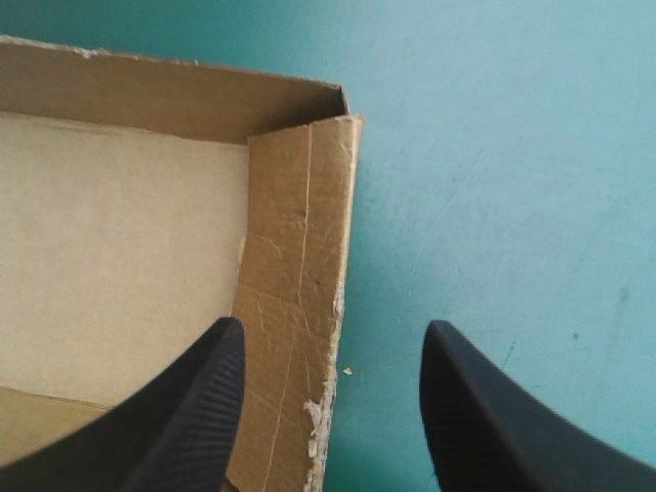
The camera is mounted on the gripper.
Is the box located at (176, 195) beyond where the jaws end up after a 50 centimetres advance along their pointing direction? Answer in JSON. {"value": false}
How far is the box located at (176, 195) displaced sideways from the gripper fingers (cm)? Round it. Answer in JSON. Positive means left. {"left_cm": 9}
